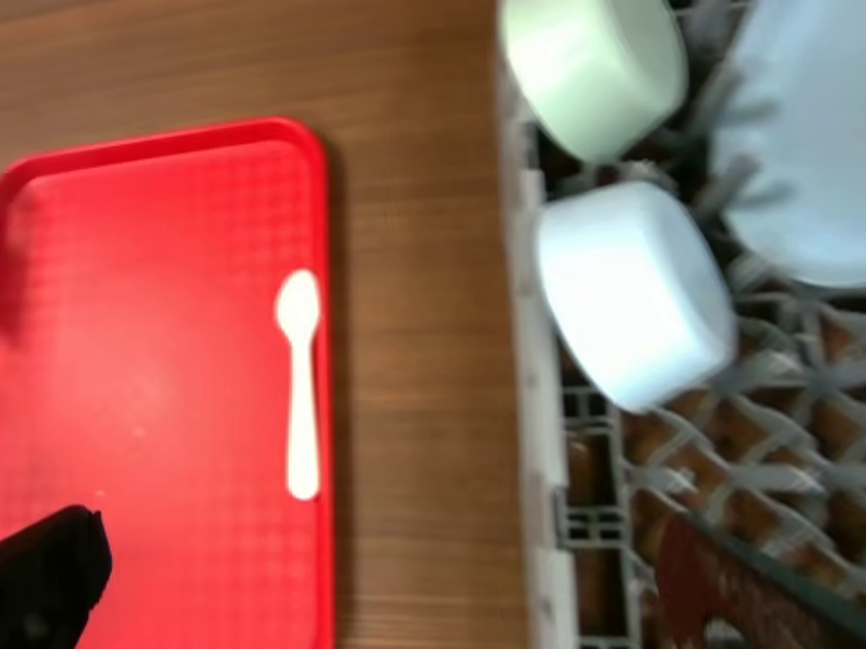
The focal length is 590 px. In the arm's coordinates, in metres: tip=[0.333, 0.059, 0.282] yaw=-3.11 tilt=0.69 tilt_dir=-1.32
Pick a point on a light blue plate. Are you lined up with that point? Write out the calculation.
Light blue plate: pixel (850, 146)
Going straight down, the gripper lands at: (458, 487)
Error right in the picture ≈ 0.201 m
Error up in the picture ≈ 0.168 m
Picture right, in the arm's axes = (cos(yaw), sin(yaw)) = (cos(-3.11), sin(-3.11)) = (-1.000, -0.032)
Picture up, in the arm's axes = (-sin(yaw), cos(yaw)) = (0.032, -1.000)
Move = error right · picture right + error up · picture up = 0.201 · (-1.000, -0.032) + 0.168 · (0.032, -1.000) = (-0.196, -0.174) m
Goal = tip + move = (0.333, 0.059) + (-0.196, -0.174) = (0.137, -0.115) m
Distance to move = √((-0.196)² + (-0.174)²) = 0.262 m
Lined up (within 0.02 m)? 0.262 ≥ 0.02, so no
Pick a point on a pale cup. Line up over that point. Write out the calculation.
Pale cup: pixel (596, 67)
Going straight down, the gripper lands at: (458, 487)
Error right in the picture ≈ 0.080 m
Error up in the picture ≈ 0.207 m
Picture right, in the arm's axes = (cos(yaw), sin(yaw)) = (cos(-3.11), sin(-3.11)) = (-1.000, -0.032)
Picture up, in the arm's axes = (-sin(yaw), cos(yaw)) = (0.032, -1.000)
Move = error right · picture right + error up · picture up = 0.080 · (-1.000, -0.032) + 0.207 · (0.032, -1.000) = (-0.073, -0.210) m
Goal = tip + move = (0.333, 0.059) + (-0.073, -0.210) = (0.260, -0.151) m
Distance to move = √((-0.073)² + (-0.210)²) = 0.222 m
Lined up before the move (within 0.02 m)? 0.222 ≥ 0.02, so no
